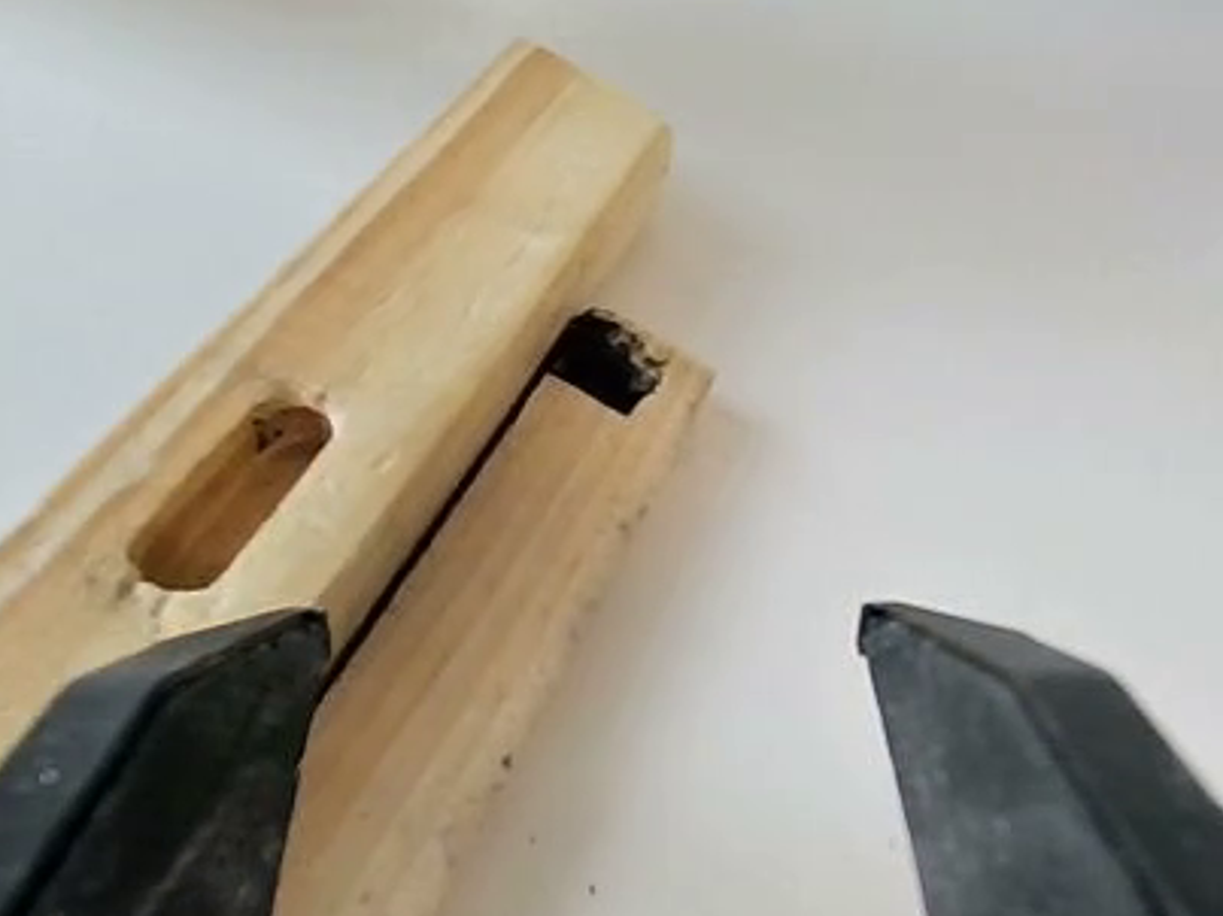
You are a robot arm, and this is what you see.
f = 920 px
How wide should I open the fingers to get around the mortise at (216, 508)?
Answer: 0.4 in.
The mortise at (216, 508) length?
A) 1.2 in
B) 0.6 in
Answer: A
